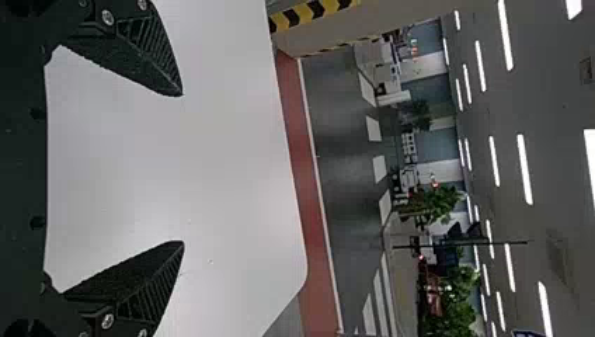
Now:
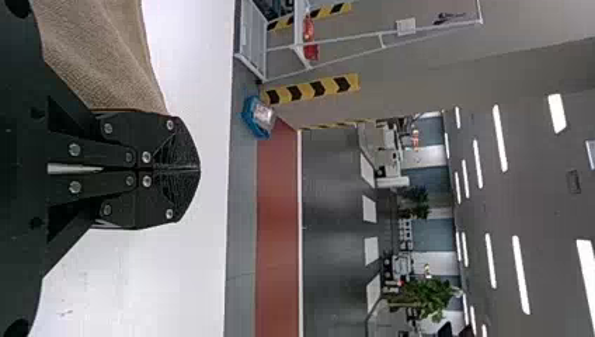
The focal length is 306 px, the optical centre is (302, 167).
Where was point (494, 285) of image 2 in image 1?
[498, 184]
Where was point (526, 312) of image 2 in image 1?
[529, 203]
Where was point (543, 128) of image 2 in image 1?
[555, 14]
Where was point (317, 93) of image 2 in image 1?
[316, 14]
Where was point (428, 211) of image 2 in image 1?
[430, 122]
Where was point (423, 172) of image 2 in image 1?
[423, 83]
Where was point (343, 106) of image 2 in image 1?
[343, 23]
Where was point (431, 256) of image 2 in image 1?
[435, 165]
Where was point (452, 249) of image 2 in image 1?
[455, 156]
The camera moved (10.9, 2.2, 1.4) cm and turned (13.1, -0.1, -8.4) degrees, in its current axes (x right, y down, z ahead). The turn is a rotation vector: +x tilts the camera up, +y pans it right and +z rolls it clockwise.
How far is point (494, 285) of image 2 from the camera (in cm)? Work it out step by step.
In image 1: (498, 184)
Lens distortion: small
Corrected for the turn = (498, 184) rotated by (-13.1, 0.1, 8.4) degrees = (499, 287)
Shift in x = 499 - 494 = 5 px, too small to triangulate
Depth ≈ 697.5 cm
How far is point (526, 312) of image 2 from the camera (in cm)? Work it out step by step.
In image 1: (529, 203)
Lens distortion: small
Corrected for the turn = (529, 203) rotated by (-13.1, 0.1, 8.4) degrees = (532, 313)
Shift in x = 532 - 526 = 6 px, too small to triangulate
Depth ≈ 493.5 cm
